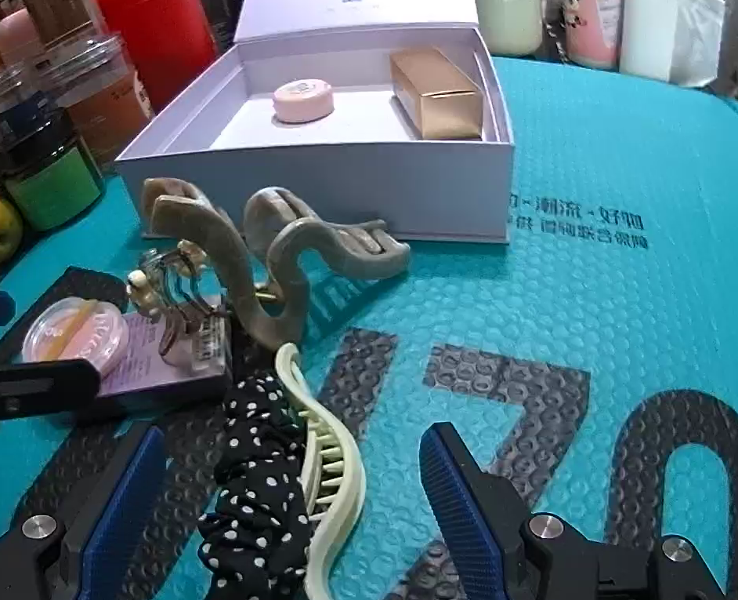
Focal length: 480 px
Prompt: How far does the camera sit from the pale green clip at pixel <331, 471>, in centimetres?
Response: 15.4 centimetres

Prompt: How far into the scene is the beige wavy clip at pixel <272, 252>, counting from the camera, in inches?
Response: 7.3 inches

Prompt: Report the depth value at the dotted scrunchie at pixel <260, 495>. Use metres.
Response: 0.127 metres

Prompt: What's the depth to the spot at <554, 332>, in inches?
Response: 8.1 inches

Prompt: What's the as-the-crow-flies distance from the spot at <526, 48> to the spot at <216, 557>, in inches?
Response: 20.9 inches

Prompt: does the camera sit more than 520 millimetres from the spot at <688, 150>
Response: No

